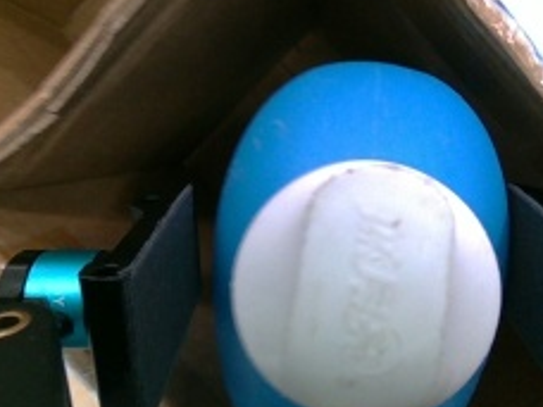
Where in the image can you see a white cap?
(367, 286)

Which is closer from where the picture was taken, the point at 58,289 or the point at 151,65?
the point at 58,289

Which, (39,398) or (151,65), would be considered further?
(151,65)

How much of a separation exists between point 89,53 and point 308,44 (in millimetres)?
138

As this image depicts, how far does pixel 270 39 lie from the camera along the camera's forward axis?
181mm

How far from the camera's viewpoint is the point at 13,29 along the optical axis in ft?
0.670

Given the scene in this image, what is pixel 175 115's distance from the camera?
0.544 ft

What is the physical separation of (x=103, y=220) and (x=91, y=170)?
0.015 m

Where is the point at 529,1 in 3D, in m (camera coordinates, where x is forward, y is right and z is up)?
(0.232, 0.120, 0.094)

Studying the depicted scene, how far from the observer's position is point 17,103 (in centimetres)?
15.9

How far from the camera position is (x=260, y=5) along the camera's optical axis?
5.73 inches

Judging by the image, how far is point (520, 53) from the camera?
0.081 m

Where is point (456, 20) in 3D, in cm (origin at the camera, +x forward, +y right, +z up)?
(9.2, 3.4, 3.3)

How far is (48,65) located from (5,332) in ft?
0.555

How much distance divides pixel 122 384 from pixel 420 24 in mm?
92

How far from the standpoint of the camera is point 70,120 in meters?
0.108

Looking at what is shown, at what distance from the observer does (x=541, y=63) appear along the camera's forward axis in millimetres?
81
